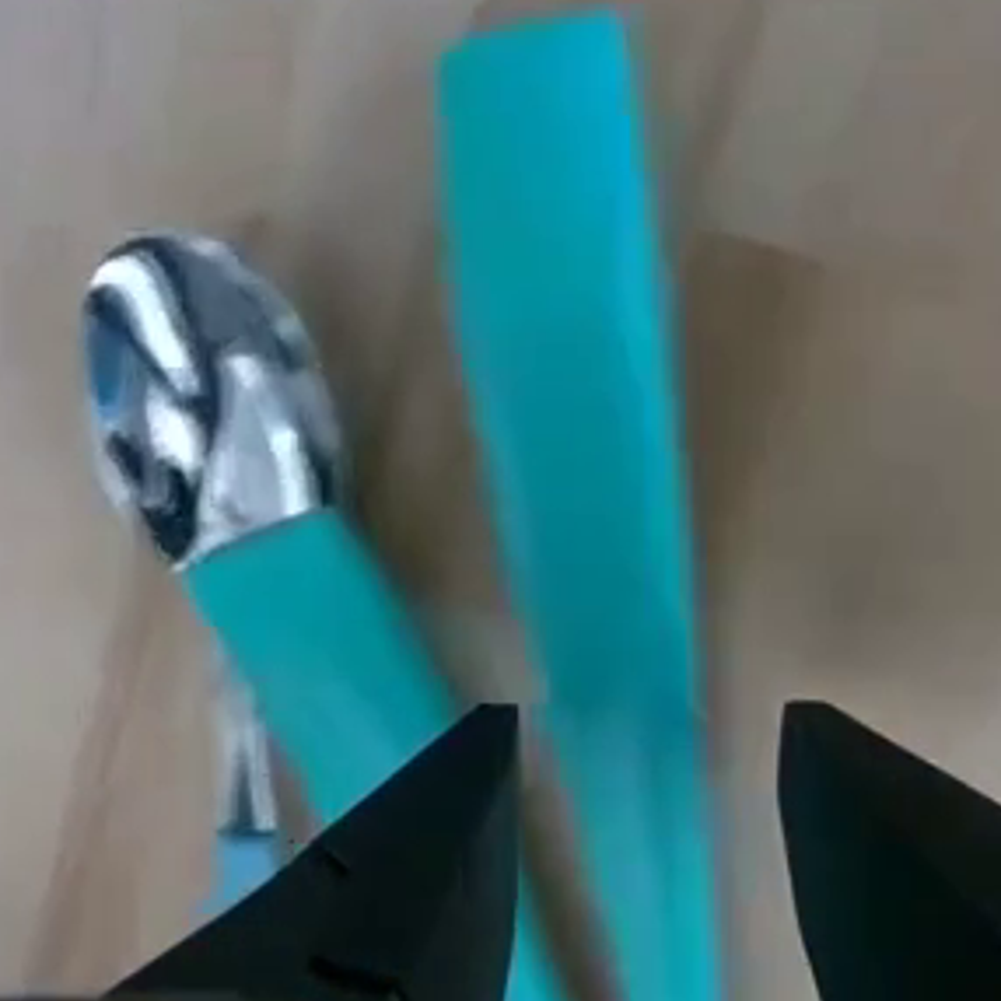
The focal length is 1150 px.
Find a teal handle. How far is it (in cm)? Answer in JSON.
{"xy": [547, 187], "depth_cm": 10.0}
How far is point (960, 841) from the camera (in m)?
0.077
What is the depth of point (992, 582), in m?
0.114
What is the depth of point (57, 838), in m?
0.150
